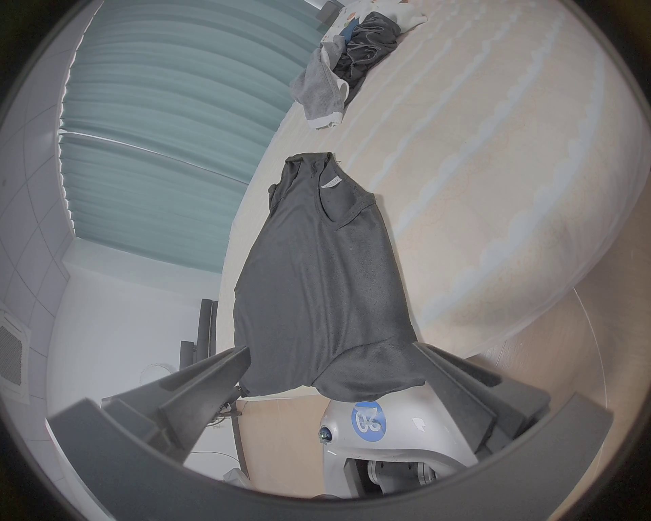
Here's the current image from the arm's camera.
Is the spot at [347, 295] out past 0.32m from the camera? Answer yes or no.
No.
Give the depth of the spot at [202, 355] relative to the camera.
1.770m.
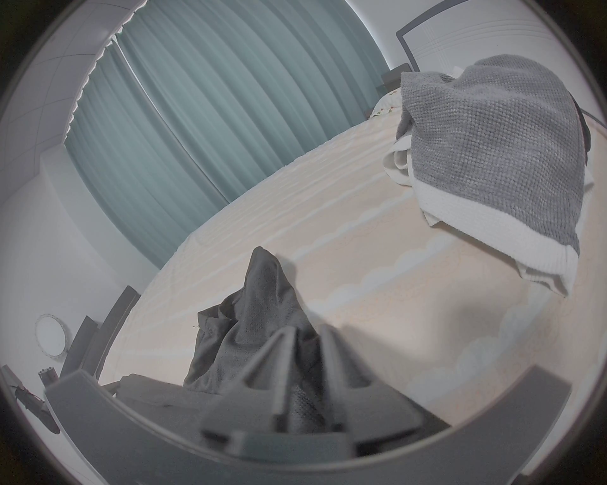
Is the spot at [215, 210] out past 2.1m from the camera? Answer yes or no.
No.
Give the depth of the spot at [338, 313] relative to the camera.
0.112m.
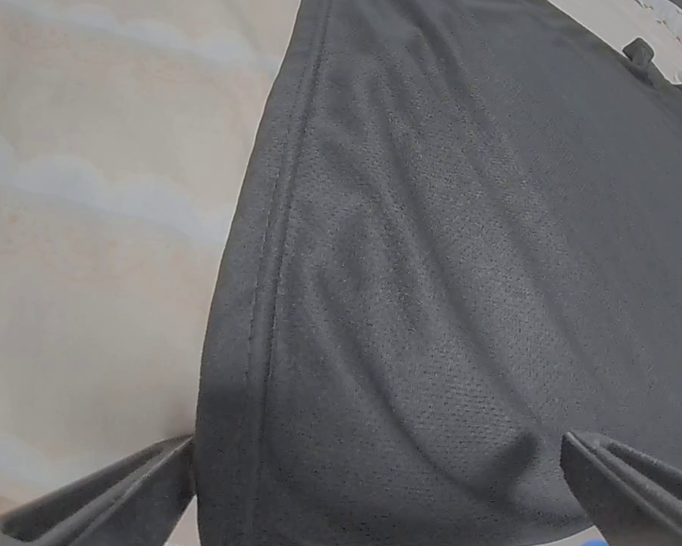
Is the spot at [419, 417] out past 0.06m from the camera? Answer yes or no.
Yes.
Give the depth of the spot at [334, 319] relative to the camera.
0.109m.
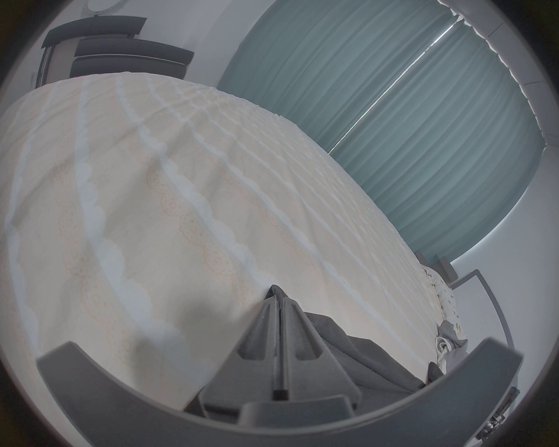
Is the spot at [350, 141] out past 0.8m from the camera? Answer yes or no.
Yes.
Give the depth of the spot at [344, 198] relative to the camera.
0.429m.
